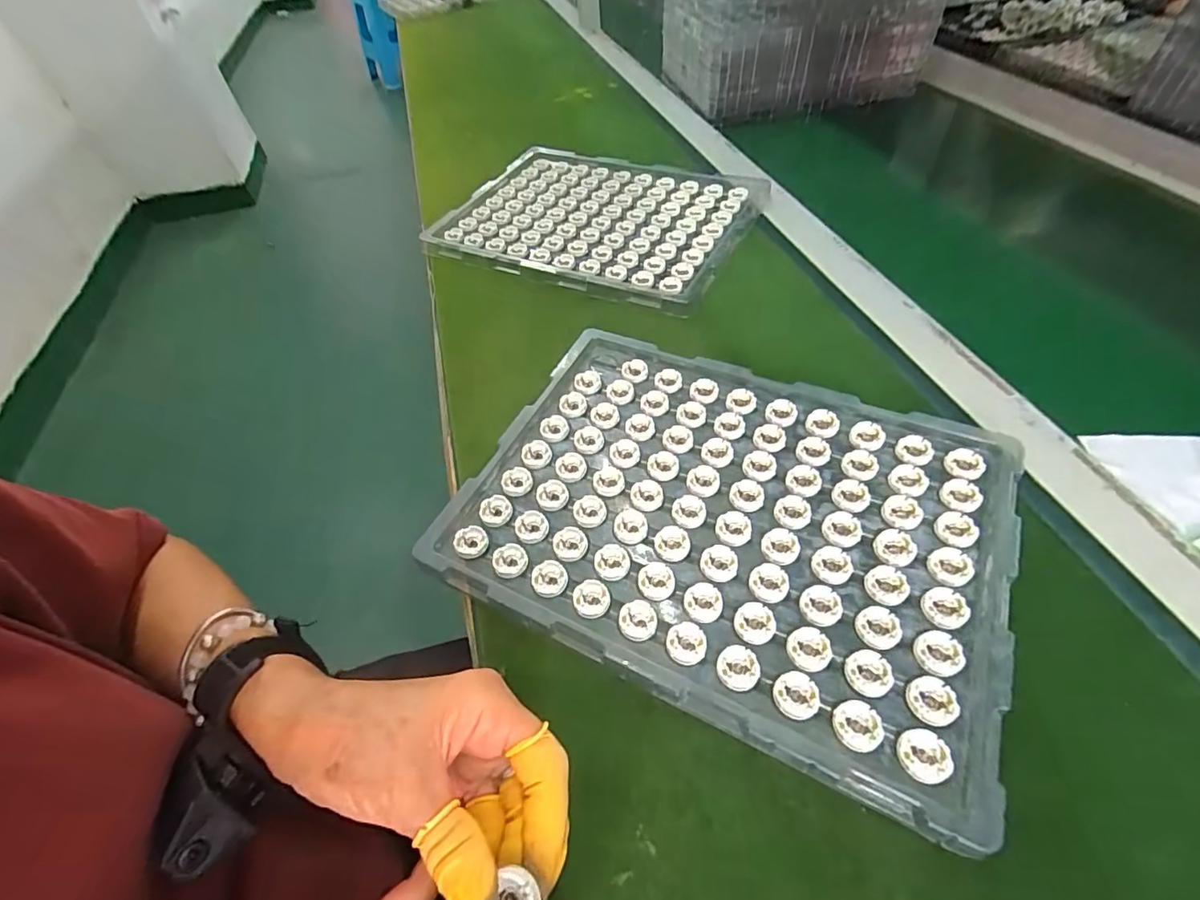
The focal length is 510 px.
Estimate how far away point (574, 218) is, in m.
0.602
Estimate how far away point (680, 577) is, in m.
0.343
